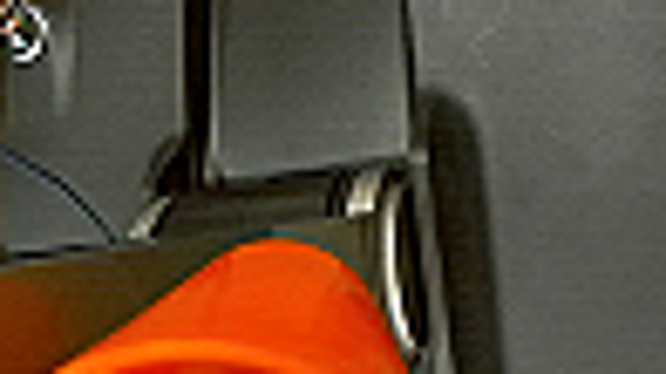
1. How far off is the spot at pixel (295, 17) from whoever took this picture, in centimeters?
51.7
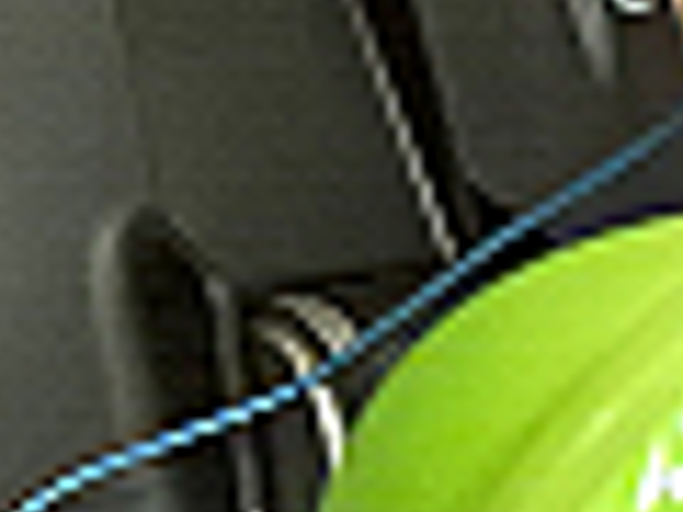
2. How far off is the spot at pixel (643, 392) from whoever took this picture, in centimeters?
11.8
